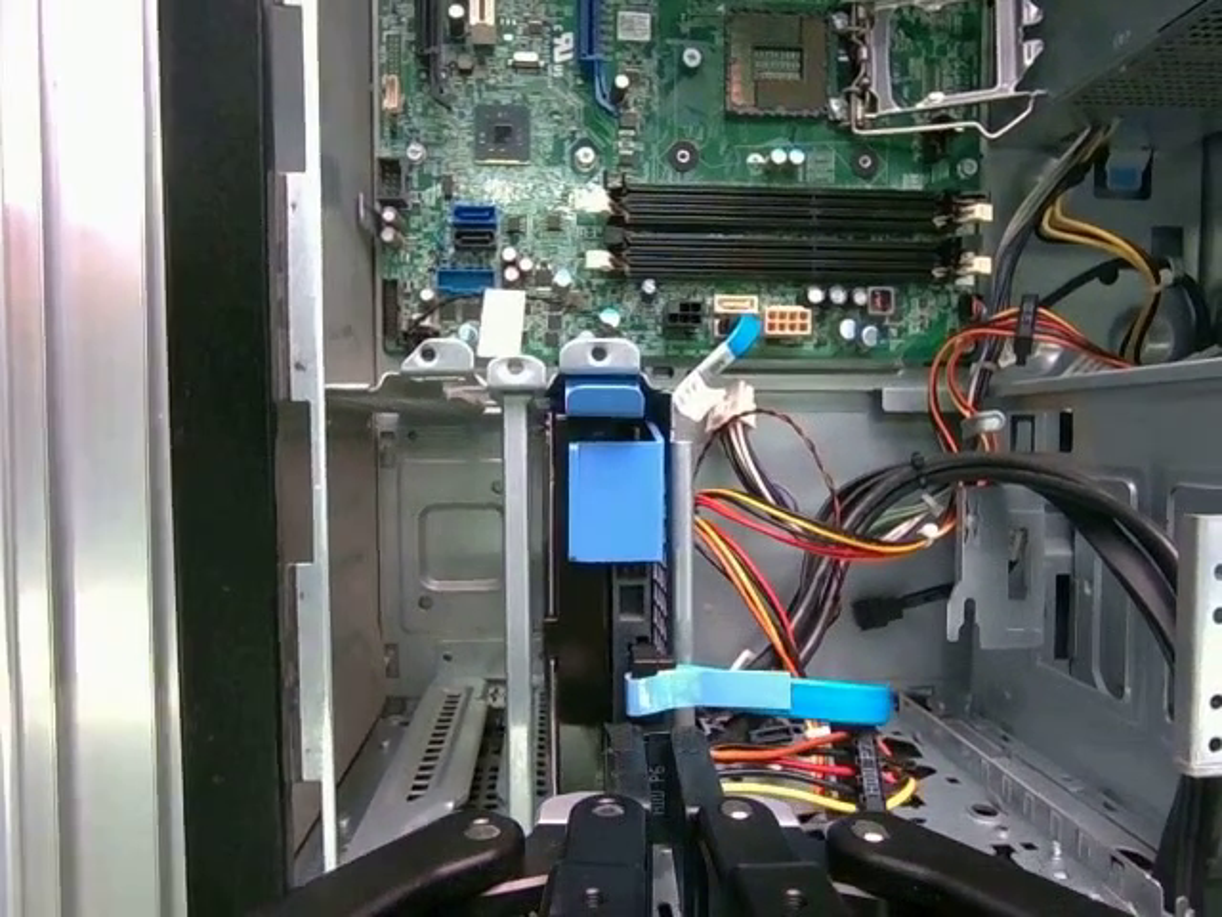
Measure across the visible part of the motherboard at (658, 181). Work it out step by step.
True span ~ 24.4 cm
Edges: (377, 181), (978, 181)
Span in pixels = 978 - 377 = 601 px
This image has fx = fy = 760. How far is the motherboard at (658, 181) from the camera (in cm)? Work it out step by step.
Distance = focal length * true span / span in pixels = 760 * 24.4 / 601 = 30.9 cm
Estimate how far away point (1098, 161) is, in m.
0.323
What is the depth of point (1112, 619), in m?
0.294
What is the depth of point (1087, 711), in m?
0.253
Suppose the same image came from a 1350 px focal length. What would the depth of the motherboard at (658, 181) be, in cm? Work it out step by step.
Distance = focal length * true span / span in pixels = 1350 * 24.4 / 601 = 54.8 cm
